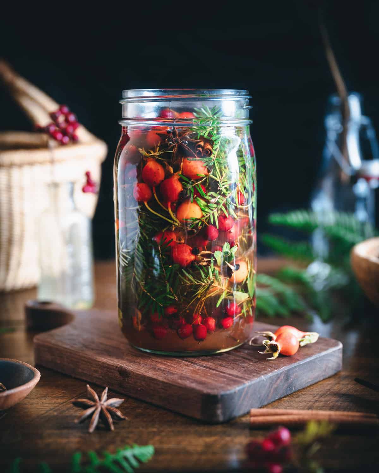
The glass mason jar — how long is it? Approximately 0.171 m.
I'd like to know the width of the glass mason jar. Approximately 0.089 m.
Tell me the actual length of the jar rim. Approximately 0.081 m.
